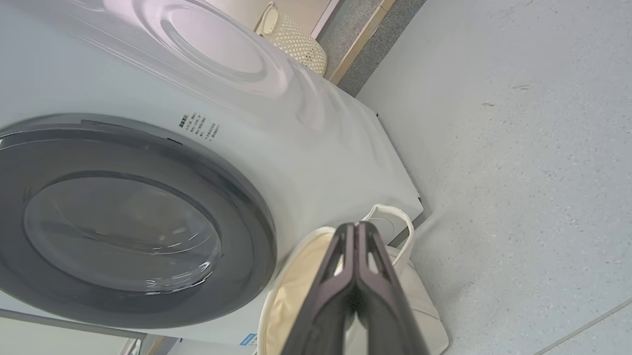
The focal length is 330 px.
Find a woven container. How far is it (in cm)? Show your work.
Location: (291, 40)
Opposite edges: (262, 14), (327, 62)
Apparent size = √((327 − 262)² + (62 − 14)²) = 81 px
Real size ≈ 26.4 cm
Distance = focal length × real size / apparent size = 330 × 26.4 / 81 = 107.6 cm
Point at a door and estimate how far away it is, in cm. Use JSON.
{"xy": [246, 225], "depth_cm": 54.5}
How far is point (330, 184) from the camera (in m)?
0.579
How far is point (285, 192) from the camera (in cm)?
56.6
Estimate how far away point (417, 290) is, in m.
0.571
